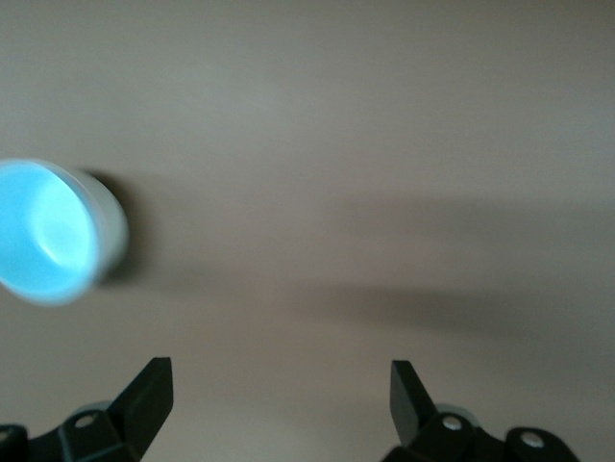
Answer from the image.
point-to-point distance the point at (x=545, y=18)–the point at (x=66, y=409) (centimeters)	60.4
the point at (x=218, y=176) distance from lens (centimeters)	34.3
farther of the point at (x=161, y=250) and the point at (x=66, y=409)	point at (x=66, y=409)
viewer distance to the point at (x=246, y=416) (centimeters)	38.8
